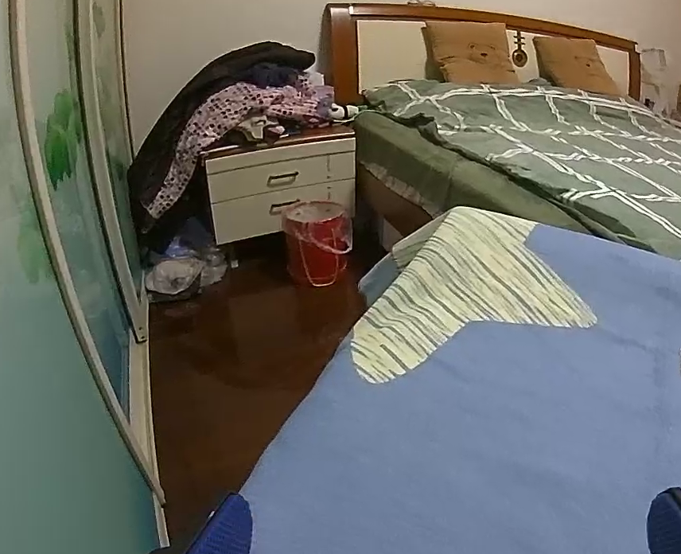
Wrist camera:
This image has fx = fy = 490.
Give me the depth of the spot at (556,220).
Approximately 39.7 in
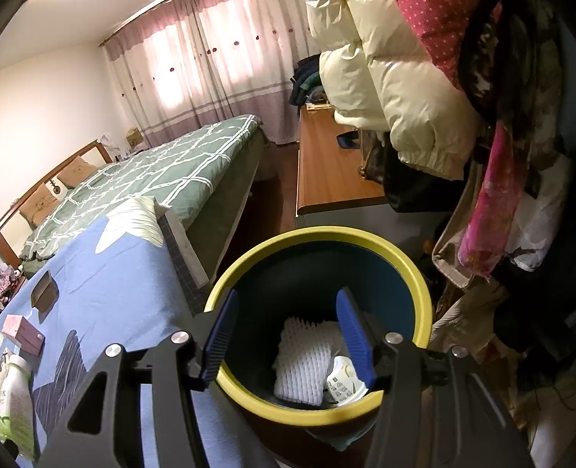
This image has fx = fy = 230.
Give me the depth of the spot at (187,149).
Approximately 60.5 in
